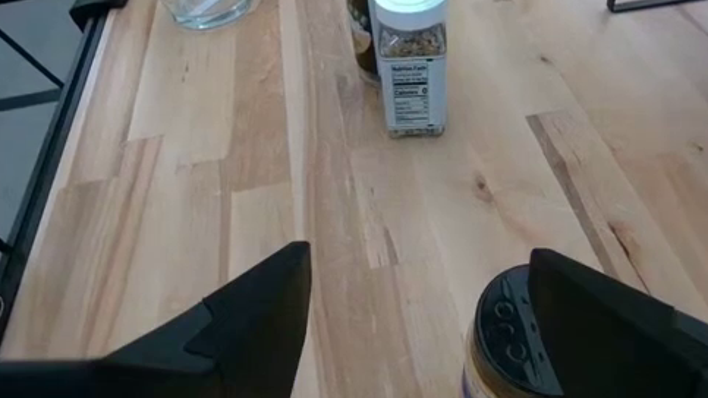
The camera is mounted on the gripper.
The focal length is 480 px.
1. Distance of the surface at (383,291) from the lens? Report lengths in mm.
284
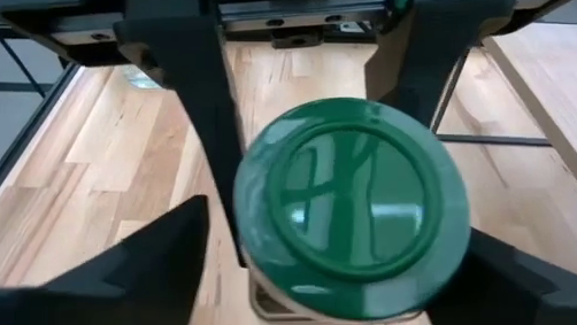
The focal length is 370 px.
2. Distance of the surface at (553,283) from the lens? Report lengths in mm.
64
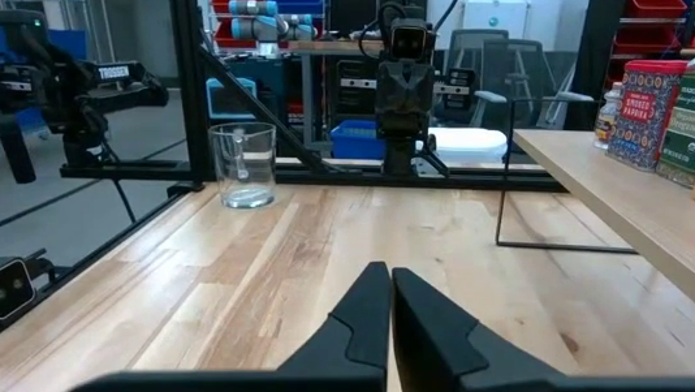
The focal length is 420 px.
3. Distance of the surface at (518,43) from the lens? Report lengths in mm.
3412
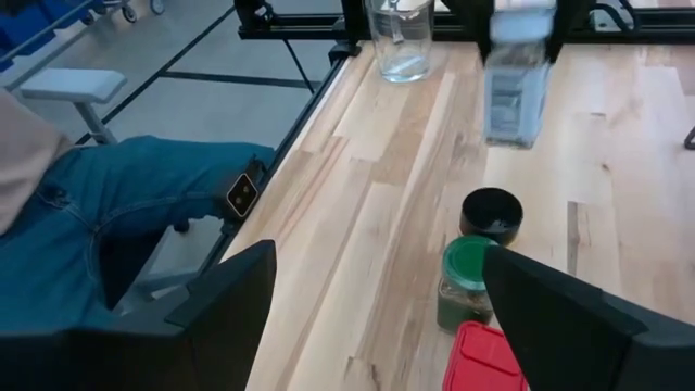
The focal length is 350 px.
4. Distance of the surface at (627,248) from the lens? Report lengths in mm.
343
